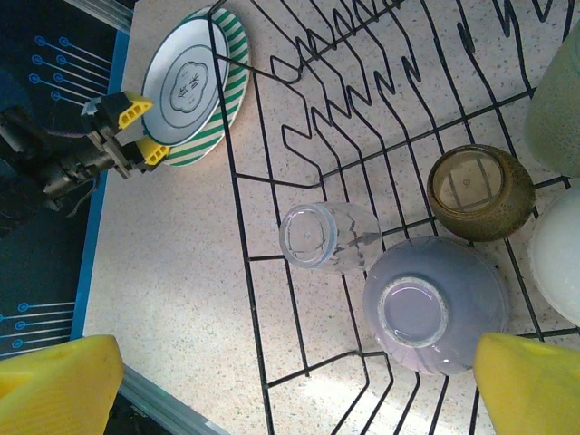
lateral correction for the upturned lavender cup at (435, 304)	right
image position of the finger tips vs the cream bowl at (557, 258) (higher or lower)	lower
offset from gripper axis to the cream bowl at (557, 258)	right: 0.166 m, down: 0.047 m
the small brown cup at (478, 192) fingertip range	0.186 m
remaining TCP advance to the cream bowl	0.120 m
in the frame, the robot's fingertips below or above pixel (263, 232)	below
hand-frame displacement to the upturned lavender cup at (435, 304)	right: 0.099 m, down: 0.089 m, forward: 0.128 m
